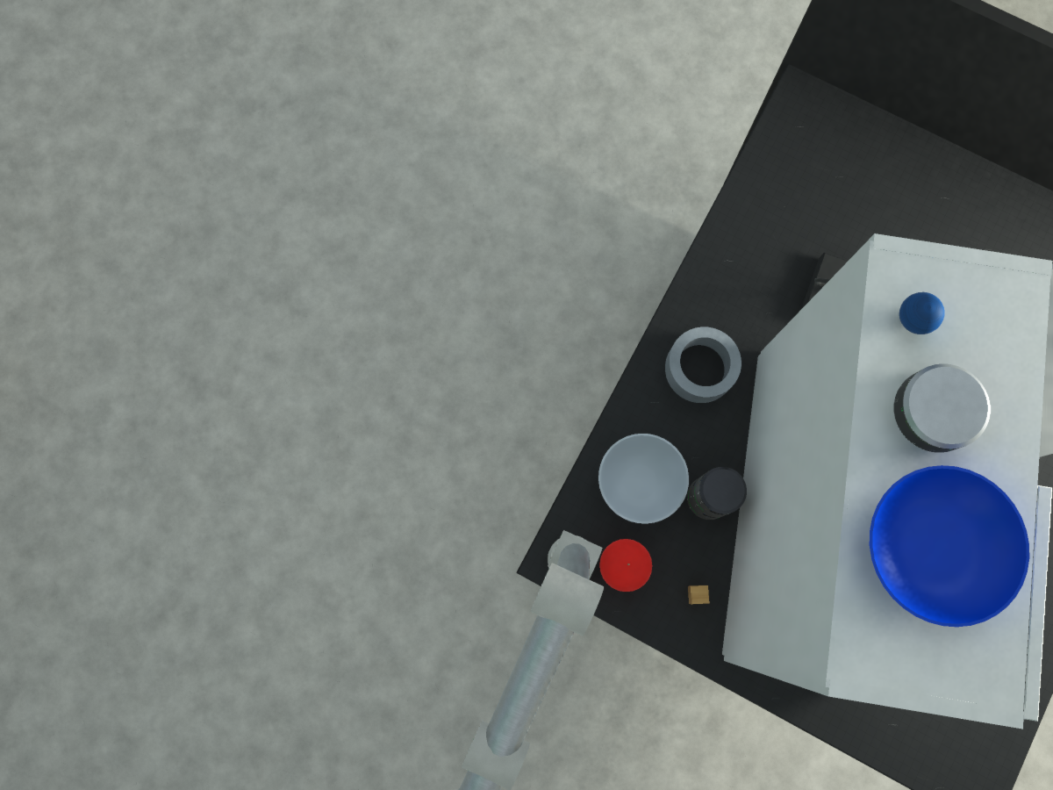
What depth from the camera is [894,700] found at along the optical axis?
956mm

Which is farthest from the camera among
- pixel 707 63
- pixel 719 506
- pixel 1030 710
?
pixel 707 63

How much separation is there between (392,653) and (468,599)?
0.700 ft

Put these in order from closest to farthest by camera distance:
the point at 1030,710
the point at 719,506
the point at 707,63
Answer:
the point at 1030,710
the point at 719,506
the point at 707,63

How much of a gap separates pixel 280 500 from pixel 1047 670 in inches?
64.72

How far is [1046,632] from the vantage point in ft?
4.836

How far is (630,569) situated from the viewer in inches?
56.05

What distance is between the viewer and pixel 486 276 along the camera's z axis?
249.6 centimetres

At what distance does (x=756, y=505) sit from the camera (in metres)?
1.393

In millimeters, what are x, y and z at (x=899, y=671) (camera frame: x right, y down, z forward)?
(359, 266, 961)

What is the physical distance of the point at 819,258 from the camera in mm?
1582

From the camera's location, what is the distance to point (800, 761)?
227.1 centimetres

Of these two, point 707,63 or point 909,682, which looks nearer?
point 909,682

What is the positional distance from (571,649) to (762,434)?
1.062m

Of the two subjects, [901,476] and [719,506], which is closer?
[901,476]

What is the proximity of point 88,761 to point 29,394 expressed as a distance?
0.878 m

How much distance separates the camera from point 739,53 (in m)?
2.615

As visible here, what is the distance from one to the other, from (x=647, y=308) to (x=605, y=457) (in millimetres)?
1069

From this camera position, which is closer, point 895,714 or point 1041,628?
point 1041,628

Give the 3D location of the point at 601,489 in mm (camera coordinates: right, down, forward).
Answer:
(110, 138, 1464)

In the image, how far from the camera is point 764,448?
1.400 meters

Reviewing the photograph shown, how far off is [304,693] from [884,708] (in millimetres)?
1357

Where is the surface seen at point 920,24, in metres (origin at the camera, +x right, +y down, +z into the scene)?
(0.558, -0.526, 1.417)
